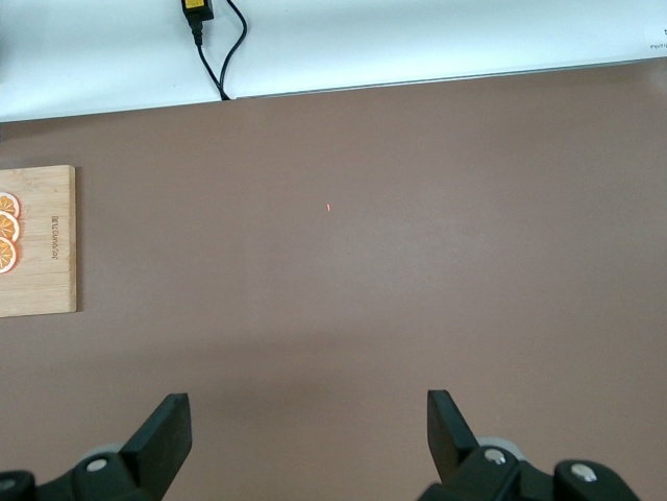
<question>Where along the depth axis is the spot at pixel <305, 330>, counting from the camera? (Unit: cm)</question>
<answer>62.4</answer>
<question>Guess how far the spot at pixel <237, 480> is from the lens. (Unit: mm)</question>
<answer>606</answer>
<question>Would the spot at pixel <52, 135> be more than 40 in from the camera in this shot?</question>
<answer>No.</answer>
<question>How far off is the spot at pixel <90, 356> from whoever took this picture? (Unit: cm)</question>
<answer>63.1</answer>
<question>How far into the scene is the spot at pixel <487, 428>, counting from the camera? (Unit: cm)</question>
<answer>60.1</answer>
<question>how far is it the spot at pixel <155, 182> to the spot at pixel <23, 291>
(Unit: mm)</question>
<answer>267</answer>
